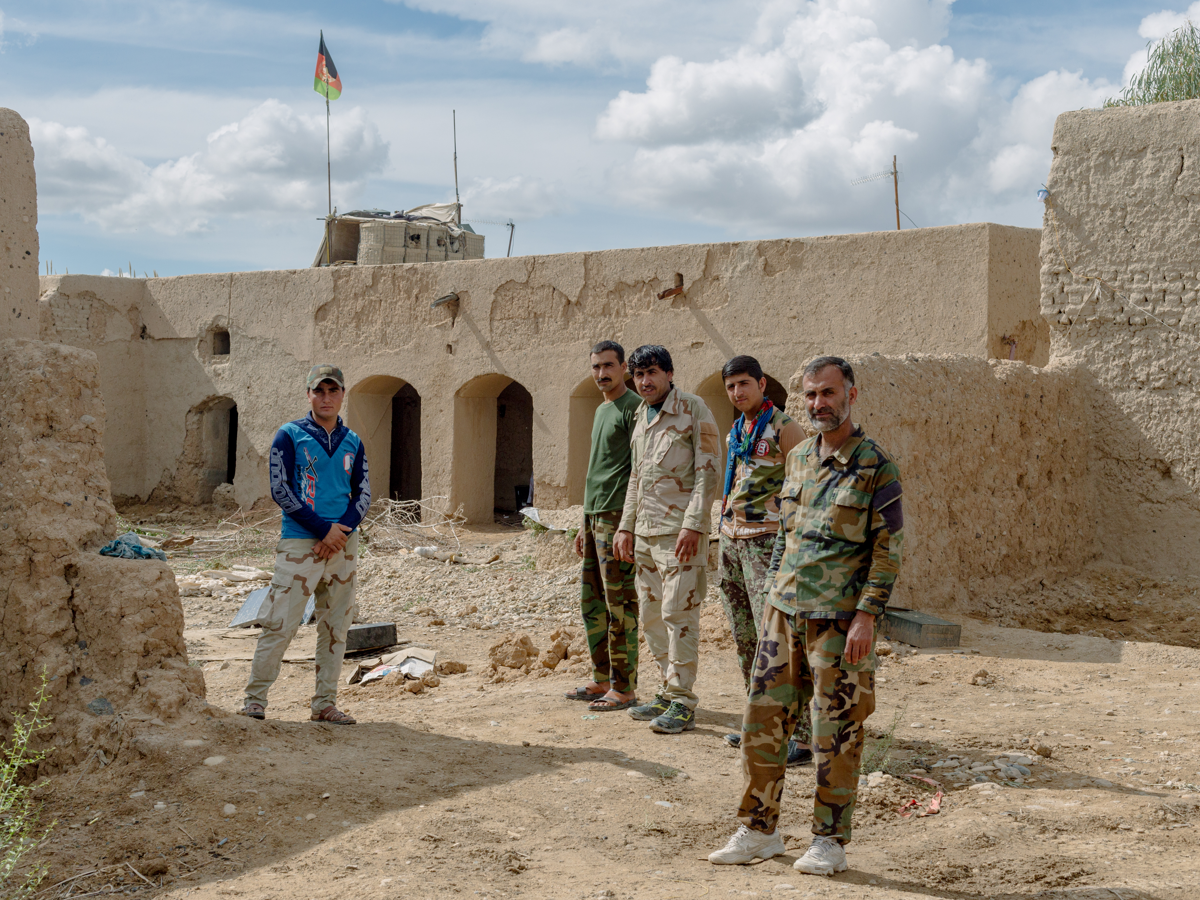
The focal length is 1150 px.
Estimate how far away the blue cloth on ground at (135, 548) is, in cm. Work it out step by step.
Endpoints: (99, 551), (165, 554)
Physical size ≈ 28.1 cm
Apparent size = √((165 − 99)² + (554 − 551)²) = 66 px
Distance from the camera = focal length × physical size / apparent size = 1150 × 28.1 / 66 = 489.6 cm
